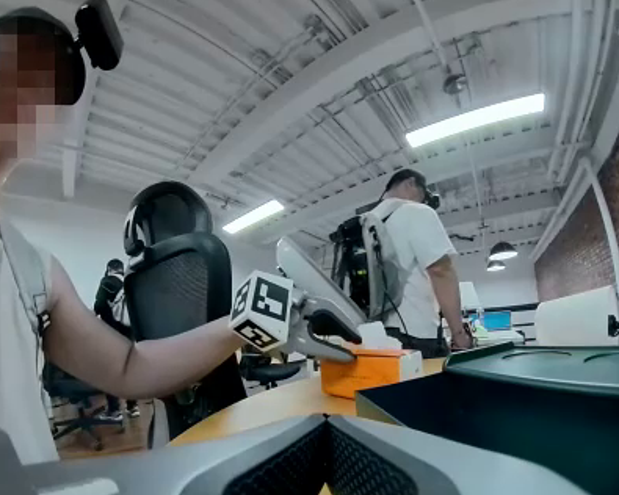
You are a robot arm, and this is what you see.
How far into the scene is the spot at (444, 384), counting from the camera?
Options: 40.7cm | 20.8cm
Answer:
20.8cm
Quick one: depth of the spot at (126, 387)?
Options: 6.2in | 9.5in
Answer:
9.5in
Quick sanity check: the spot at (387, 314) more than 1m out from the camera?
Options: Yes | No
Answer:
No
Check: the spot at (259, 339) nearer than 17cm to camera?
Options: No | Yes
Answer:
No
